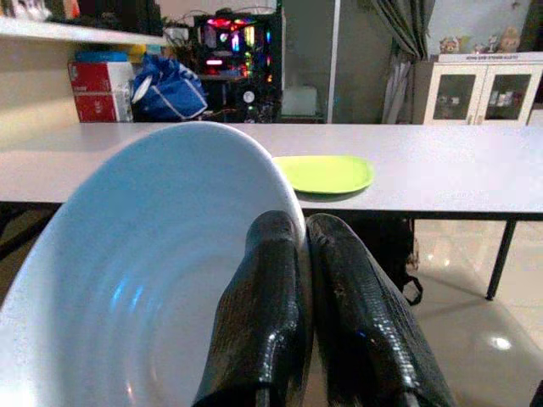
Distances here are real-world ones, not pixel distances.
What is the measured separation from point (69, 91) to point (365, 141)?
0.999 m

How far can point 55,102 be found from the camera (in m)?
1.110

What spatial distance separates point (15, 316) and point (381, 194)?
0.519 m

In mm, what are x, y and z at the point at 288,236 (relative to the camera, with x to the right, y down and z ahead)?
(4, 8, 81)

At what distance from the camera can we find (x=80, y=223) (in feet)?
0.497

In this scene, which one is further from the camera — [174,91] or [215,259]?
[174,91]

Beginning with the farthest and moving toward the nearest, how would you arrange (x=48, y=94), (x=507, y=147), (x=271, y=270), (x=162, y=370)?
(x=48, y=94), (x=507, y=147), (x=162, y=370), (x=271, y=270)

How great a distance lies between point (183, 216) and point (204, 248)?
1.7 centimetres

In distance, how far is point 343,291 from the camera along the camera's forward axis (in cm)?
6.3

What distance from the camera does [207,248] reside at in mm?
153

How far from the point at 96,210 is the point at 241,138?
79mm

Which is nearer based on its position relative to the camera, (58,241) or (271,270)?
(271,270)

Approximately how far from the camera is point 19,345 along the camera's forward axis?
13.5cm

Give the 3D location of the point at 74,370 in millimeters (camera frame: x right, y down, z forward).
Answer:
(-81, 69, 140)

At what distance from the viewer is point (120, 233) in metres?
0.156

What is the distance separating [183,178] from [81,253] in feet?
0.188

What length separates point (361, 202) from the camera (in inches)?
21.30

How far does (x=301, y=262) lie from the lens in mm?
82

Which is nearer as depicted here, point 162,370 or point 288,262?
point 288,262

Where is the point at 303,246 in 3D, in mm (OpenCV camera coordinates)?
(7, 11, 85)

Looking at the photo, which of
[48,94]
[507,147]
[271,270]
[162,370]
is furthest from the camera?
[48,94]

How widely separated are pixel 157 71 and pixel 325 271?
52.77 inches

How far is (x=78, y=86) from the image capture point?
1184 millimetres
